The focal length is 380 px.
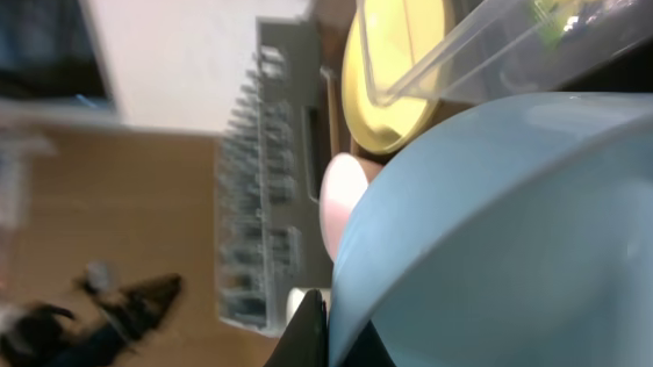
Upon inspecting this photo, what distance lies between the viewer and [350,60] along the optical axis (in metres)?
0.452

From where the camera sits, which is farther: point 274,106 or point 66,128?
point 66,128

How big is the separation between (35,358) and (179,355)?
567mm

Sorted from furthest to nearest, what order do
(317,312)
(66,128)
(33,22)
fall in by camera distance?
(66,128) → (33,22) → (317,312)

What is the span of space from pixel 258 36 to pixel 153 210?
27.02 inches

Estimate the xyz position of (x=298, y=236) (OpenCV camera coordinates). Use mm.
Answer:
(-38, 71, 506)

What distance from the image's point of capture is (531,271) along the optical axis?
141 mm

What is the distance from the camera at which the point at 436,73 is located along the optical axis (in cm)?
19.5

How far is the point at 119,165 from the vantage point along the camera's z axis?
41.35 inches

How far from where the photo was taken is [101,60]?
2.570ft

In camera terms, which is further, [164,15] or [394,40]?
[164,15]

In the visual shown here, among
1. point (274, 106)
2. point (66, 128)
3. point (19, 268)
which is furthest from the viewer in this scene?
point (66, 128)

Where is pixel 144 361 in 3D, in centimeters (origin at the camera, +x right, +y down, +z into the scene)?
(-46.4, 45.6, 95.6)

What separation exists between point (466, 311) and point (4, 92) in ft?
3.967

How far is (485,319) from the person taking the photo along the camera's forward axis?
0.144 m

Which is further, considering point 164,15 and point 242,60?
point 242,60

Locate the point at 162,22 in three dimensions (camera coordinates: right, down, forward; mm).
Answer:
(-298, -292, 678)

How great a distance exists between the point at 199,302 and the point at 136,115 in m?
0.545

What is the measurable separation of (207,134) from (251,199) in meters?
0.336

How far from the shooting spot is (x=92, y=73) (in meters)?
0.893

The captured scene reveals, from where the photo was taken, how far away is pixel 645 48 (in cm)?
17.4

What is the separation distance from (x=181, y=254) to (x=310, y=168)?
0.682 metres

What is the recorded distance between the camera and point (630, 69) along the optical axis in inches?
7.09
